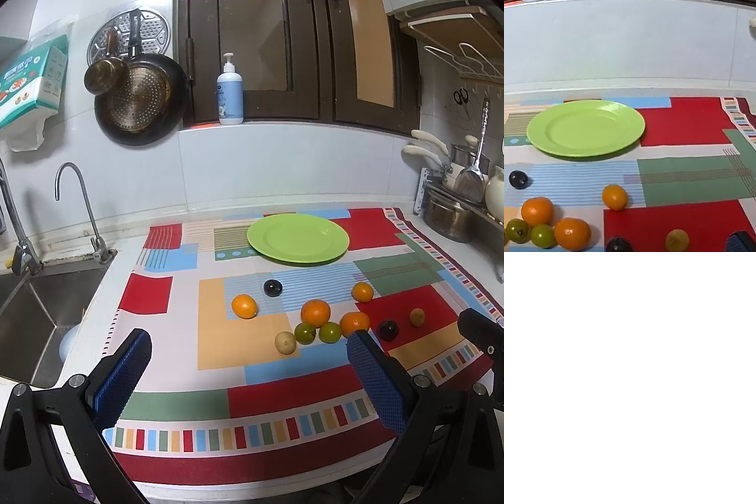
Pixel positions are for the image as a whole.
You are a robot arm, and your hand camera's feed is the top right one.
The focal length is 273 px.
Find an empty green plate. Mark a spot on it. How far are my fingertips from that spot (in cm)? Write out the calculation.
Where the fingertips would meet: at (615, 226), depth ≈ 12.9 cm
Empty green plate: at (586, 128), depth ≈ 51.7 cm
Forward = object depth - fingertip depth = 51.7 - 12.9 = 38.8 cm
Right of the fingertips ≈ -5.2 cm
Down from the fingertips ≈ -8.0 cm
Distance = √(forward² + right² + down²) = √(38.8² + (-5.2)² + (-8.0)²) = 40.0 cm
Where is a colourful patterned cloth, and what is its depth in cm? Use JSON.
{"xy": [698, 183], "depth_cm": 38.3}
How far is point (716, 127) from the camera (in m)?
0.53
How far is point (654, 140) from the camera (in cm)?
48.7
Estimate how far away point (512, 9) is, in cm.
50.2
